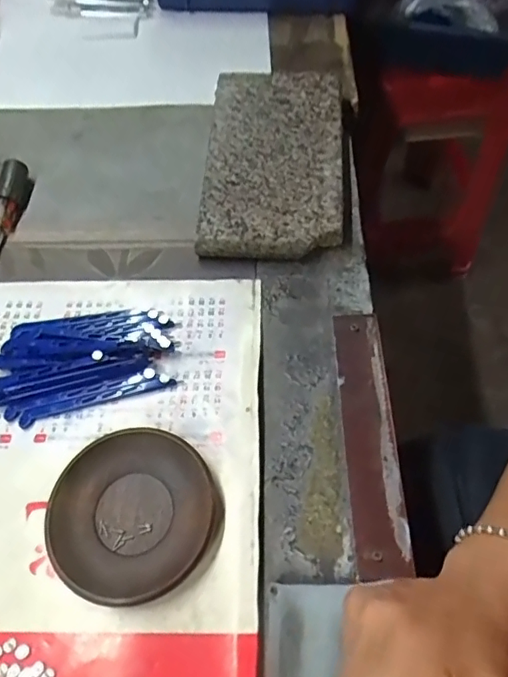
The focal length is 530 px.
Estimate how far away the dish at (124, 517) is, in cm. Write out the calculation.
Edge pixels: (45, 514), (224, 514)
True span ~ 12.5 cm
Span in pixels = 224 - 45 = 179 px
Distance = focal length * true span / span in pixels = 530 * 12.5 / 179 = 37.0 cm
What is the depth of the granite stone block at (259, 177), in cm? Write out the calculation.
Edge pixels: (273, 72), (273, 260)
True span ~ 18.9 cm
Span in pixels = 260 - 72 = 188 px
Distance = focal length * true span / span in pixels = 530 * 18.9 / 188 = 53.3 cm
